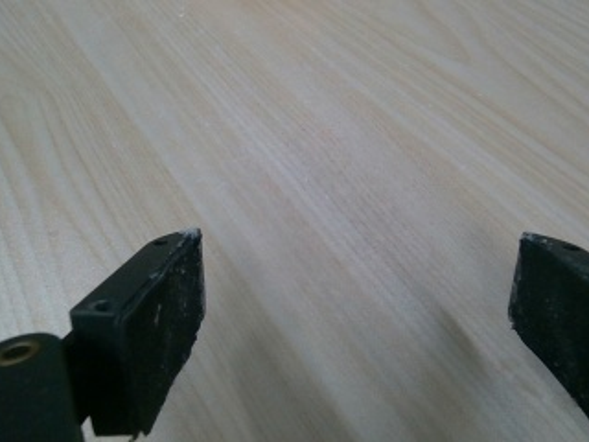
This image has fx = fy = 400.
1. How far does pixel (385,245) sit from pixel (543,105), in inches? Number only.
3.8
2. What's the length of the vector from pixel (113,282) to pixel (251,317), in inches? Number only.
2.2
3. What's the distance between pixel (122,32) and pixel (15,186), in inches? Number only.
3.3
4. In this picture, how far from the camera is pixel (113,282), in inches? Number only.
2.7
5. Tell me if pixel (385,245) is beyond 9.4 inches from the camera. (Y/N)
N
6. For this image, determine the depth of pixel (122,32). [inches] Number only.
7.2
